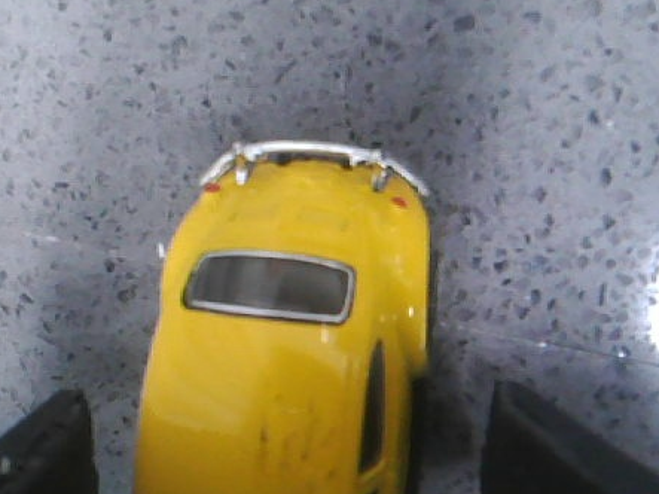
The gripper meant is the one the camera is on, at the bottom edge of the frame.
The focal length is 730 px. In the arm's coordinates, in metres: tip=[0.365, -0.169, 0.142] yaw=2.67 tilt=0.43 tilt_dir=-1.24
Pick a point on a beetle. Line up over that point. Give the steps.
Beetle: pixel (274, 432)
Where the gripper would land: (279, 475)
Error right in the picture ≈ 0.003 m
Error up in the picture ≈ 0.010 m
Picture right, in the arm's axes = (cos(yaw), sin(yaw)) = (cos(2.67), sin(2.67)) = (-0.891, 0.454)
Picture up, in the arm's axes = (-sin(yaw), cos(yaw)) = (-0.454, -0.891)
Move = error right × picture right + error up × picture up = 0.003 × (-0.891, 0.454) + 0.010 × (-0.454, -0.891) = (-0.007, -0.008) m
New position = tip + move = (0.365, -0.169) + (-0.007, -0.008) = (0.358, -0.177) m
Distance to move = √((-0.007)² + (-0.008)²) = 0.011 m
Lined up to begin with (within 0.02 m)? 0.011 < 0.02, so yes
